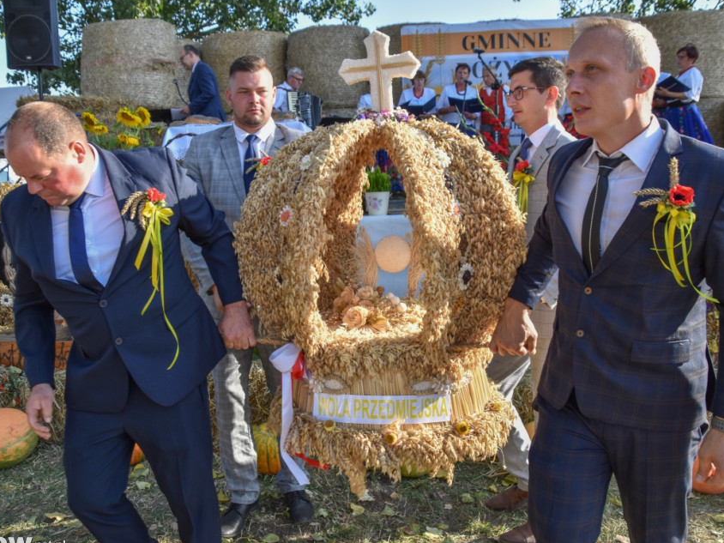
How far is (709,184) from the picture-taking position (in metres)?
1.86

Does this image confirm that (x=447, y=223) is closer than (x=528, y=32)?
Yes

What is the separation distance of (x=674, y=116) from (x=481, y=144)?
709cm

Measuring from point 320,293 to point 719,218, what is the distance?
189 centimetres

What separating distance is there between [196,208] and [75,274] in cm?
59

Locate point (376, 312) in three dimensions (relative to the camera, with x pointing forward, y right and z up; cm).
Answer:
(289, 7, -20)

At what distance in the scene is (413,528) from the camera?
334 cm

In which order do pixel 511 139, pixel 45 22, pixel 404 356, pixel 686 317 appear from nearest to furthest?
1. pixel 686 317
2. pixel 404 356
3. pixel 45 22
4. pixel 511 139

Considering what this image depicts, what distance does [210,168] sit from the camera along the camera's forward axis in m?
3.27

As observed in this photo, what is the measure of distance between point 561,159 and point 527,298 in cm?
56

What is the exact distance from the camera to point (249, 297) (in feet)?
8.16

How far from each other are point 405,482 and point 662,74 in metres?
8.13

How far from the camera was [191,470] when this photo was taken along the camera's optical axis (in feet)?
8.43

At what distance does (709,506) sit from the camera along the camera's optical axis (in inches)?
139

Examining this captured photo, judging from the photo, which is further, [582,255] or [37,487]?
[37,487]

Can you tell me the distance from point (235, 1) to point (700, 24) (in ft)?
39.4

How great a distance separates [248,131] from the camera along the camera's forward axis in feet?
11.1

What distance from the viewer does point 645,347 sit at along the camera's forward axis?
1929mm

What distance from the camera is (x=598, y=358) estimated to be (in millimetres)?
2031

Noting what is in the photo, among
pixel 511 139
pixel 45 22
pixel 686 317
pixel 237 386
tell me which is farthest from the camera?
pixel 511 139

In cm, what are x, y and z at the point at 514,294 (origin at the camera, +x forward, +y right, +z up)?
(240, 61, -9)

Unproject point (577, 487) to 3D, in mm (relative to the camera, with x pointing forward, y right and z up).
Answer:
(2074, 751, -753)

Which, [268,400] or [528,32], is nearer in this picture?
[268,400]
